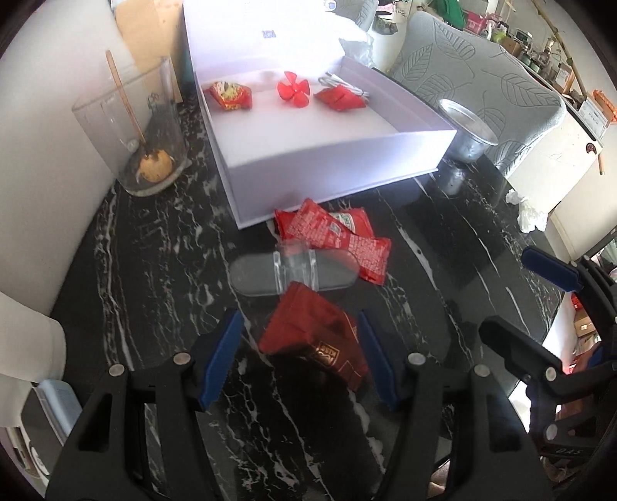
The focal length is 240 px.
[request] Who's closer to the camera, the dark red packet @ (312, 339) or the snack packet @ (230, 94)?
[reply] the dark red packet
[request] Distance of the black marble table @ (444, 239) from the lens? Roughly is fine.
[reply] Its depth is about 18 centimeters.
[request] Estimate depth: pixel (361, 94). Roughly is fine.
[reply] It's 25 centimeters away.
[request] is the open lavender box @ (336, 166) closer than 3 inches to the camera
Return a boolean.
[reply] False
